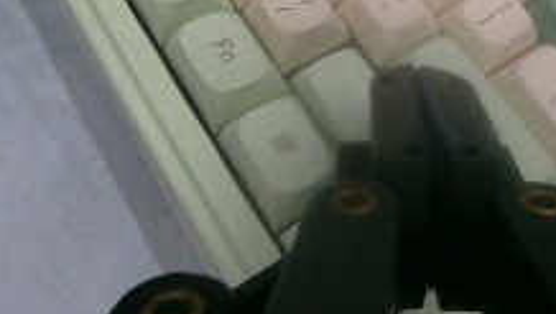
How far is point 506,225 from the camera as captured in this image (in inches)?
2.61

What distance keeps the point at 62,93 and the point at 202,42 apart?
0.146 feet

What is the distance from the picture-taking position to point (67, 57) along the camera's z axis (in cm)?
14.2

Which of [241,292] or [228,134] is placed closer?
[241,292]

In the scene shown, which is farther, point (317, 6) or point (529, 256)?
point (317, 6)

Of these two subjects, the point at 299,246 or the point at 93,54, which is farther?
the point at 93,54

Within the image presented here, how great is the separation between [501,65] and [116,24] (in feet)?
0.27

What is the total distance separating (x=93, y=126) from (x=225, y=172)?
0.04 m

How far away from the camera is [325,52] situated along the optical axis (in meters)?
0.11

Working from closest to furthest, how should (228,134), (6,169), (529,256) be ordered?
(529,256)
(228,134)
(6,169)

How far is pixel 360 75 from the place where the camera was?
110 mm

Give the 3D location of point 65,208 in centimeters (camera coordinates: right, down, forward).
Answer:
(-4.5, 1.0, 12.9)

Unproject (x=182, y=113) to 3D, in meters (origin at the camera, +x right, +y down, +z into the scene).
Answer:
(-0.018, -0.009, 0.114)

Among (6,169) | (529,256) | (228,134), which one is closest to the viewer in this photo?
(529,256)

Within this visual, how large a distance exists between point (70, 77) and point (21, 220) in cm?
3.5

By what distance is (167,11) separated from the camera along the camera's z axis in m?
0.12

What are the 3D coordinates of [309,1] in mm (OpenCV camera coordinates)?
(7, -33, 116)

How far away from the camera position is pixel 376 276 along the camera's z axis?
2.40 inches

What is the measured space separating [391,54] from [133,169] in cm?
6.3

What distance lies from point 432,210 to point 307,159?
0.03m

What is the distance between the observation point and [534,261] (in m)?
0.06

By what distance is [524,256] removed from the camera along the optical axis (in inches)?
2.42

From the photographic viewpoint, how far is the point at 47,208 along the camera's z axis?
129 mm
